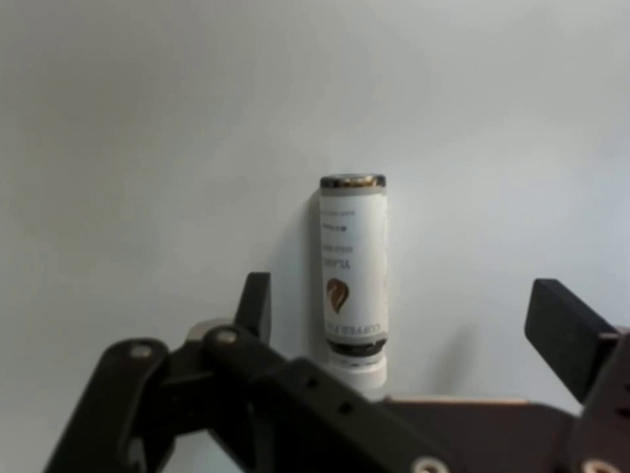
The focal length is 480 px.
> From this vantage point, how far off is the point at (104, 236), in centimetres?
17.5
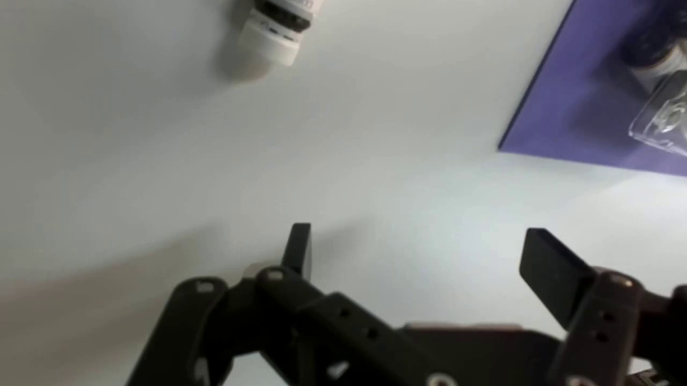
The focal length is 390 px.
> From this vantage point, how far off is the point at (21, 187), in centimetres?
16.7
